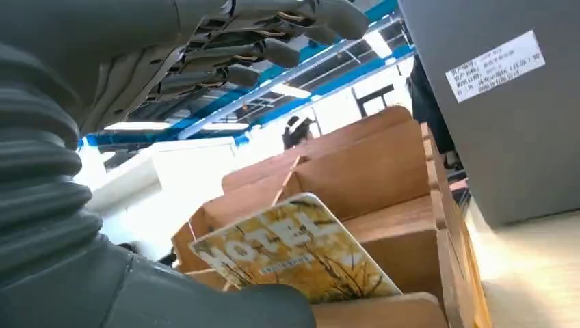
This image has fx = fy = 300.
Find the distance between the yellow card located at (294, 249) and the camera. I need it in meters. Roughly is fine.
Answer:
0.09 m
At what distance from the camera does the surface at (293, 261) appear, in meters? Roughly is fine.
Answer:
0.09 m
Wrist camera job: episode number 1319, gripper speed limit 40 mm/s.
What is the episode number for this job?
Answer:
Episode 1319
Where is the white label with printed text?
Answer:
It is on the flat grey surface.
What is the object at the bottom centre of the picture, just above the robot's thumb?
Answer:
It is a flat, yellowish book or card with pale lettering and a picture of branches on it.
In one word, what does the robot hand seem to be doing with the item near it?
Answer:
Shelving
